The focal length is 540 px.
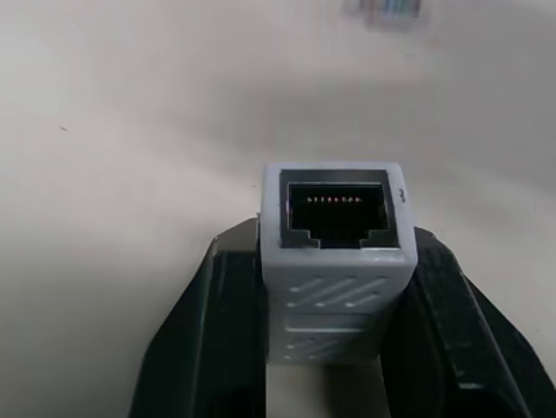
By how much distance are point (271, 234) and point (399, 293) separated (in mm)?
20

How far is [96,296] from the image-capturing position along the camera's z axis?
99mm

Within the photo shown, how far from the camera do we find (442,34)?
0.560 ft

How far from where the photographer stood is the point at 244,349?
0.063 metres

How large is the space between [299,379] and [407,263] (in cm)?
3.1

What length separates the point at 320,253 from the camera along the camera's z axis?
7.3 centimetres

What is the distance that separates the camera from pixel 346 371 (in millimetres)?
91

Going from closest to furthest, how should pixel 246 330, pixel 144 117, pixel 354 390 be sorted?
pixel 246 330 < pixel 354 390 < pixel 144 117

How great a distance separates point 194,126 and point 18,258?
0.169ft

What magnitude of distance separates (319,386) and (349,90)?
8.7 cm

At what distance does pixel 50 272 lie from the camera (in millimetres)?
102

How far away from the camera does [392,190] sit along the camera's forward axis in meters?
0.080

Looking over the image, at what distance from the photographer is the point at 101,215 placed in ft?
0.370

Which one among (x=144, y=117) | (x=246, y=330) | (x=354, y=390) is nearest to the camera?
(x=246, y=330)

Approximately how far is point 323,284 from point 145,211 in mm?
53

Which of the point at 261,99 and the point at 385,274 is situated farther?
the point at 261,99

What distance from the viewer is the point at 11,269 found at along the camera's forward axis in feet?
0.335

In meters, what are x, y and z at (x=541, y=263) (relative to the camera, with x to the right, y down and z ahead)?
(0.052, 0.011, 0.106)

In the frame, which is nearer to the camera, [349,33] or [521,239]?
[521,239]

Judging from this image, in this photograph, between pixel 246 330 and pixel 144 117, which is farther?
pixel 144 117

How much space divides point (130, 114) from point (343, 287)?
0.083 m

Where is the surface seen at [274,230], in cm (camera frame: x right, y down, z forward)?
(-0.1, 0.3, 7.5)

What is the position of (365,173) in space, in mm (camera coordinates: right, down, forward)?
(13, -6, 82)
